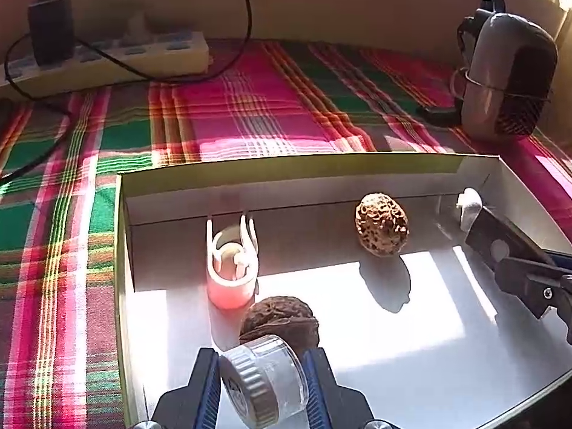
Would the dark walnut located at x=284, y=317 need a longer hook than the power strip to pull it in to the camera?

No.

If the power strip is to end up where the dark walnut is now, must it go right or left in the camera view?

Right.

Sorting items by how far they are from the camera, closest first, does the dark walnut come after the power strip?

No.

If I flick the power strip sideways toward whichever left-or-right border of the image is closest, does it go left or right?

Left.

